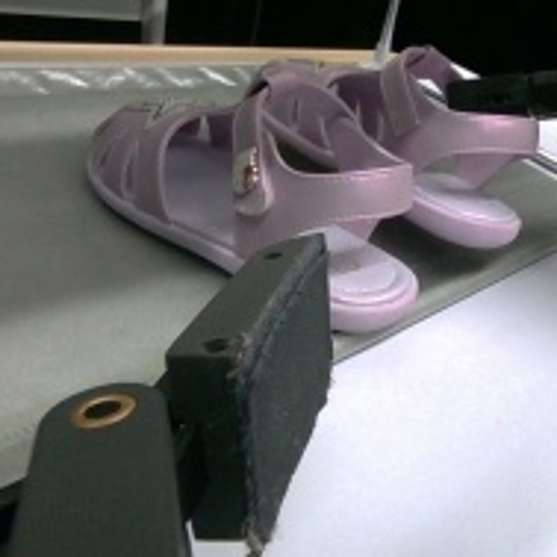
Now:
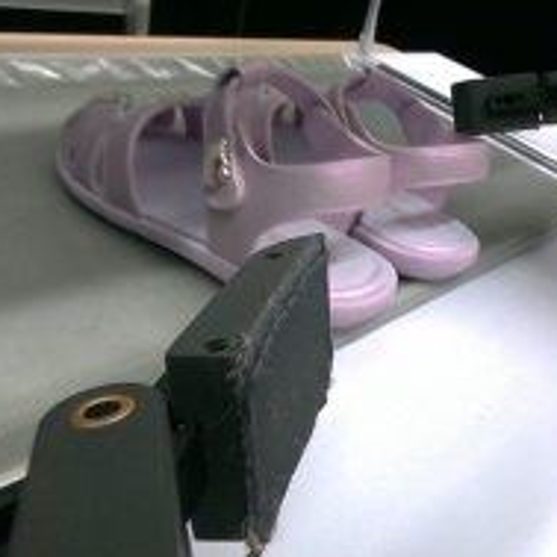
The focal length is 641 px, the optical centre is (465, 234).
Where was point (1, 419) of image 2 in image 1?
[41, 417]
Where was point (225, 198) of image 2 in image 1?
[253, 205]
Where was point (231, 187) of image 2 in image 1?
[260, 193]
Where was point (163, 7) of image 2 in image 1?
[179, 15]
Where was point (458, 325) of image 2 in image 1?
[476, 331]
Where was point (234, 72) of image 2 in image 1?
[264, 83]
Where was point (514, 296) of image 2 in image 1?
[530, 303]
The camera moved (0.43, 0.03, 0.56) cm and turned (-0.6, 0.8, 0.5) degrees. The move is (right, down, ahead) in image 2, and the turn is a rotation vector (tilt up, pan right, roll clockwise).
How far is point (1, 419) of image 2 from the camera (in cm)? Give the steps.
Match in image 1: (41, 417)
Lens distortion: too large to triangulate
Estimated depth ≈ 17.0 cm
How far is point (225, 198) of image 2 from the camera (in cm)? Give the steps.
Match in image 1: (253, 205)
Lens distortion: small
With the camera's turn undone = (253, 205) rotated by (0.6, -0.8, -0.5) degrees = (243, 200)
Shift in x = 243 - 225 = 18 px
Pixels from centre = 243 - 465 = -222 px
Depth = (focal length × move right - pixels from centre × move ahead) / shift = (641 × 0.43 - (-222) × 0.56) / 18 = (275.63 - (-124.32)) / 18 = 399.95 / 18 = 22.2 cm
